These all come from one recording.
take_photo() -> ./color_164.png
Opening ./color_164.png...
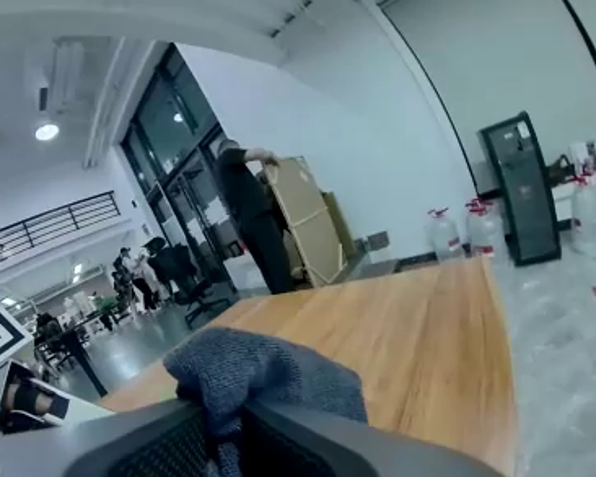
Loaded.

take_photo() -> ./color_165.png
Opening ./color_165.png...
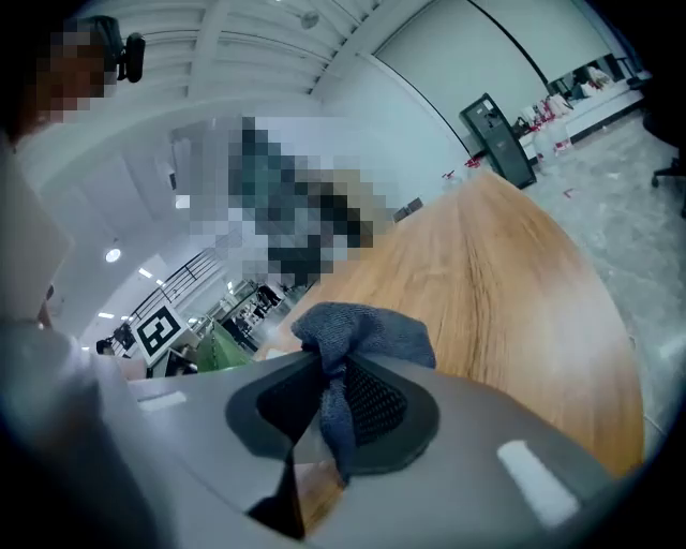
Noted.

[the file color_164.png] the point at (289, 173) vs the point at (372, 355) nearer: point at (372, 355)
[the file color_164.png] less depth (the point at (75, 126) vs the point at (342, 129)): point at (342, 129)
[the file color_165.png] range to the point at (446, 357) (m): 0.14
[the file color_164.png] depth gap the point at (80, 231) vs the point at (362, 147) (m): 2.12
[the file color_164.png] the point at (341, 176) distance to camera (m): 2.89
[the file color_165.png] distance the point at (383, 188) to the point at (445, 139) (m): 1.22
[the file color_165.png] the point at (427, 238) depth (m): 0.38
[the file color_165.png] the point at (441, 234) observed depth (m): 0.34
